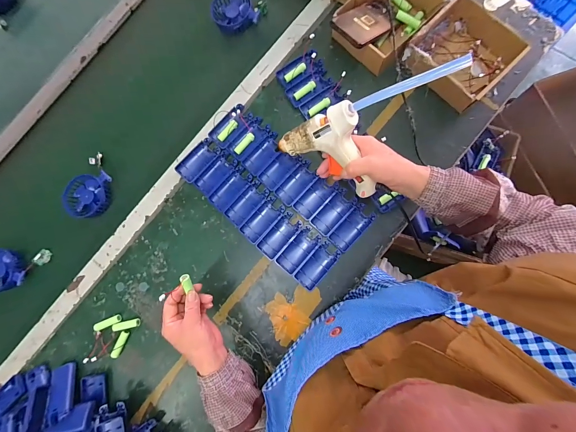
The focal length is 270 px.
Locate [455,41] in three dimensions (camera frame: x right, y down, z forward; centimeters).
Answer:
(32.2, -33.6, 51.6)

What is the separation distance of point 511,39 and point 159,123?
0.718 meters

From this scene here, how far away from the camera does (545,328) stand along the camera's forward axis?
0.198m

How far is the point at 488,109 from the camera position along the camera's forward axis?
516 millimetres

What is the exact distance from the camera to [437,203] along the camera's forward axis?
1.239 feet

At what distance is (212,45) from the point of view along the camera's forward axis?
613 mm

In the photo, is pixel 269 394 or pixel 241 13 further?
pixel 241 13

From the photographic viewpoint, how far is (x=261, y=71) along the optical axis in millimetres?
564

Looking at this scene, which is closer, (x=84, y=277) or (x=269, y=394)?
(x=269, y=394)

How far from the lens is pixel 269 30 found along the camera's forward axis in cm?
58.5

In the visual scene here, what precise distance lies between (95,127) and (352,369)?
0.696m

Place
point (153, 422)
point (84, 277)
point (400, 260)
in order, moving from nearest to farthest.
point (153, 422) → point (84, 277) → point (400, 260)

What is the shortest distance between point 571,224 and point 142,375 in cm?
70.3

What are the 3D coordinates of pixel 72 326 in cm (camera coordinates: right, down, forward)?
(-43.1, 22.1, 53.7)

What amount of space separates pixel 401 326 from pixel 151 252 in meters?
0.476

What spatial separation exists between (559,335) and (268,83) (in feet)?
1.896

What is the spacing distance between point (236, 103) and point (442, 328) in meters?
0.521

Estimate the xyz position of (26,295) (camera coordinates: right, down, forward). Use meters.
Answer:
(-0.589, 0.179, 0.604)

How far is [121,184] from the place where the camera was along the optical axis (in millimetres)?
615

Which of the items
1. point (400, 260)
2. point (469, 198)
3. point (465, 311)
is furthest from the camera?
point (400, 260)

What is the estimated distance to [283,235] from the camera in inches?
20.24

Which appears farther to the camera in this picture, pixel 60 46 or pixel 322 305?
pixel 60 46

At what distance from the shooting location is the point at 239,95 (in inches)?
22.15
